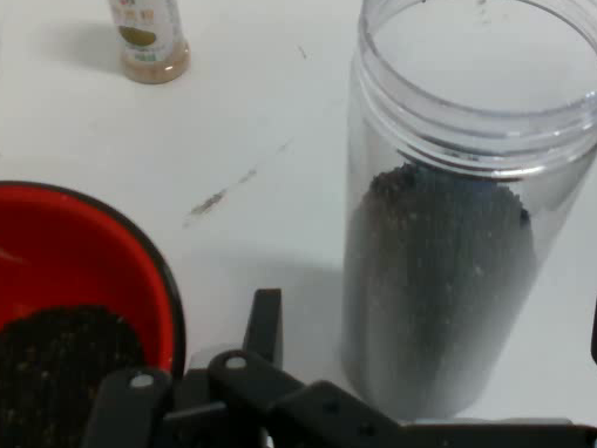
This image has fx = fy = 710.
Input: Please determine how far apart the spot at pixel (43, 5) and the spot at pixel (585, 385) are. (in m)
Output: roughly 0.372 meters
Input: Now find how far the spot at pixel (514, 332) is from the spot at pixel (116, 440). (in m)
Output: roughly 0.225 meters
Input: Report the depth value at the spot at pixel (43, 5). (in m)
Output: roughly 0.444 meters
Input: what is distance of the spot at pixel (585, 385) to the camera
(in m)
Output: roughly 0.286 meters
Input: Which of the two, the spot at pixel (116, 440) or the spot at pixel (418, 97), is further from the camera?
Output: the spot at pixel (418, 97)
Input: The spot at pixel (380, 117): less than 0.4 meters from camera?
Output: yes
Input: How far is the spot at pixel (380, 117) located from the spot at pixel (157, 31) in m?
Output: roughly 0.245 meters
